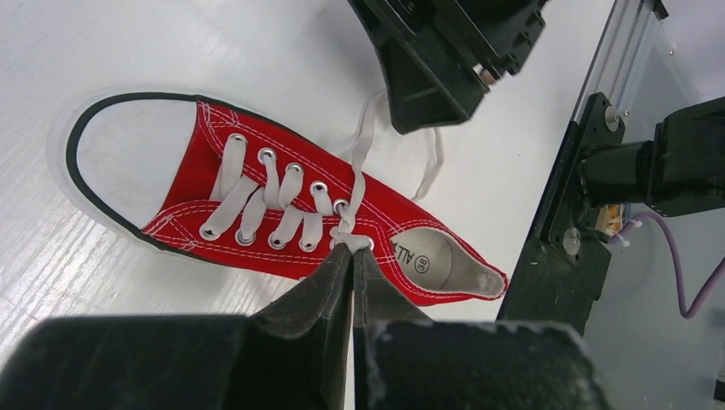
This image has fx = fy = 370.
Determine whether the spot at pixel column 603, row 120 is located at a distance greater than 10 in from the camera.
Yes
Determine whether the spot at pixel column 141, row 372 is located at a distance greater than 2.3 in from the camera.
No
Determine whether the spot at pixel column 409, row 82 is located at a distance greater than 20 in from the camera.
No
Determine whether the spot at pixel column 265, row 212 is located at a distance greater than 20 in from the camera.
No
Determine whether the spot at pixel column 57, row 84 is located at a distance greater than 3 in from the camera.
Yes
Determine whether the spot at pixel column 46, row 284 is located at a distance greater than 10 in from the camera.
No
